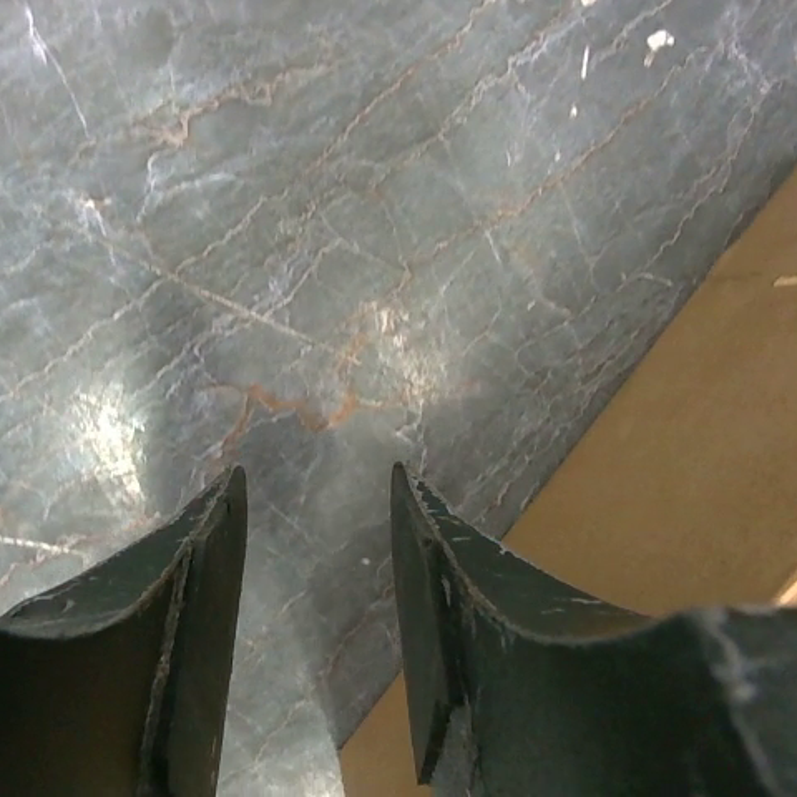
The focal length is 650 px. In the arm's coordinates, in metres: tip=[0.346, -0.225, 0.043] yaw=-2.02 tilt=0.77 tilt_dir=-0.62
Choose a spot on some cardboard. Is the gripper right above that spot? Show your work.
Cardboard: pixel (701, 493)
Going straight down, the gripper lands at: (298, 458)
Error right in the image ≈ 0.078 m
Error up in the image ≈ 0.001 m
Image right, in the arm's axes = (cos(yaw), sin(yaw)) = (cos(-2.02), sin(-2.02)) = (-0.434, -0.901)
Image up, in the arm's axes = (-sin(yaw), cos(yaw)) = (0.901, -0.434)
Move = error right * image right + error up * image up = 0.078 * (-0.434, -0.901) + 0.001 * (0.901, -0.434) = (-0.033, -0.071) m
Goal = tip + move = (0.346, -0.225) + (-0.033, -0.071) = (0.313, -0.296) m
Length of the move = sqrt((-0.033)^2 + (-0.071)^2) = 0.078 m
Lined up (within 0.02 m)? 0.078 >= 0.02, so no
